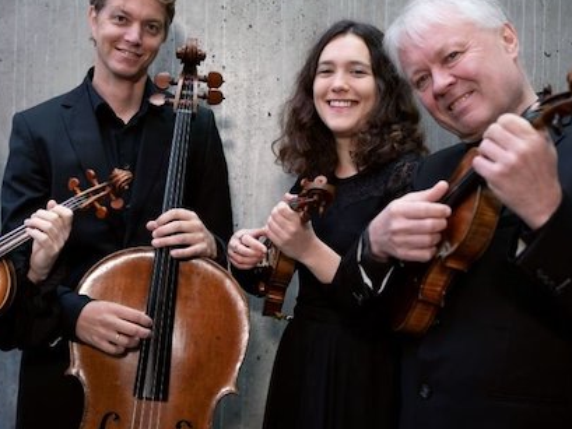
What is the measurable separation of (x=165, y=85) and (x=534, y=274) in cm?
106

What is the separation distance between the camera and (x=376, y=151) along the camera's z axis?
192 centimetres

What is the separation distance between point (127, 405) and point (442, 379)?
0.71 meters

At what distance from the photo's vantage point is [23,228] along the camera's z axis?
1.63 m

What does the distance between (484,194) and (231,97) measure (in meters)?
1.60

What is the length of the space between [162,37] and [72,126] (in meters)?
0.38

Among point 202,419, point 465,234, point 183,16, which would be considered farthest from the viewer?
point 183,16

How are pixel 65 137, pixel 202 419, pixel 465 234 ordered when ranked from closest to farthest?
pixel 465 234 → pixel 202 419 → pixel 65 137

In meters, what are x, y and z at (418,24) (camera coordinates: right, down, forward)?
(0.27, -0.40, 1.50)

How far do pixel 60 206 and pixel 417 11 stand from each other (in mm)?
913

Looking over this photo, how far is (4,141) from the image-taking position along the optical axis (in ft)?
8.61

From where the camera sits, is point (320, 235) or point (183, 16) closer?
point (320, 235)

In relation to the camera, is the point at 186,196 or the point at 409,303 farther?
the point at 186,196

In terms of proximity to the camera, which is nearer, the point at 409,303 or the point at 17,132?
the point at 409,303

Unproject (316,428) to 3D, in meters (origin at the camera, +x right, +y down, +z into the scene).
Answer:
(0.07, 0.52, 1.74)

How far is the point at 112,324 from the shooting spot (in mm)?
1629

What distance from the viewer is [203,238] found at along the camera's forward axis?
172 cm

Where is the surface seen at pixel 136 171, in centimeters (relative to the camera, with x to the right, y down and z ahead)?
(-42, -12, 195)

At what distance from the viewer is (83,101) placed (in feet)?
6.53

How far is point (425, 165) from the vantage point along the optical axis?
5.51ft

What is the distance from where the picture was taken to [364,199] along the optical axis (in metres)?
1.88

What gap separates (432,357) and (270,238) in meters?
0.50

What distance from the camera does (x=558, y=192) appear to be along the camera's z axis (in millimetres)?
1063
